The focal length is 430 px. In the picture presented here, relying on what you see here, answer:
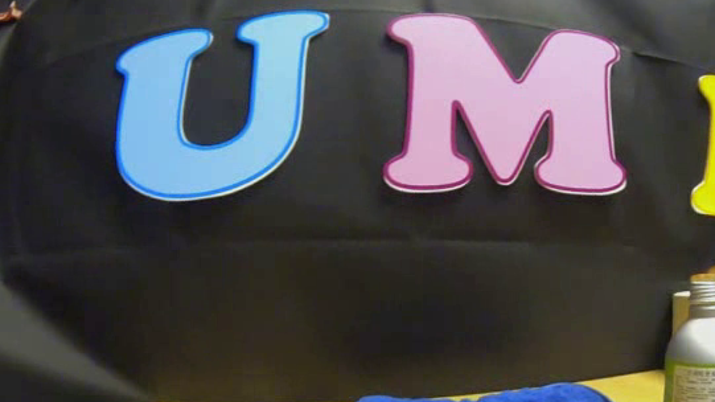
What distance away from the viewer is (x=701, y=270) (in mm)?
566

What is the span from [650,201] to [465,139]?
332 mm

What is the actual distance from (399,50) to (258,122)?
233mm

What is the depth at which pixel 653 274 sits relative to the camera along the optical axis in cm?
58.9

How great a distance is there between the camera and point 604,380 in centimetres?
58.3

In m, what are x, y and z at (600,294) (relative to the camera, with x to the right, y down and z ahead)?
(0.390, 0.158, 0.595)

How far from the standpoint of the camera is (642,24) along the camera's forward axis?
23.96 inches

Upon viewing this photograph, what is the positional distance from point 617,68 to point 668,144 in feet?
0.574

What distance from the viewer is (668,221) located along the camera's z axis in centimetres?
58.6

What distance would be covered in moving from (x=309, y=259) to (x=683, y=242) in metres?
0.623

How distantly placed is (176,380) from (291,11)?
69.2 cm

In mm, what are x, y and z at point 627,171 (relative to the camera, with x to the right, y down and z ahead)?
(421, -78, 595)

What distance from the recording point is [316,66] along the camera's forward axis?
0.619 meters

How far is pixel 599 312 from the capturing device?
0.595 metres

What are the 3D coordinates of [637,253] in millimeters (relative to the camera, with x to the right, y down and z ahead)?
(455, 77, 592)

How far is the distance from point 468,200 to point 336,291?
0.243 m

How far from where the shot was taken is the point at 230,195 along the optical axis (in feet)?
2.004

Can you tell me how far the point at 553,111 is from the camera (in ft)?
1.978
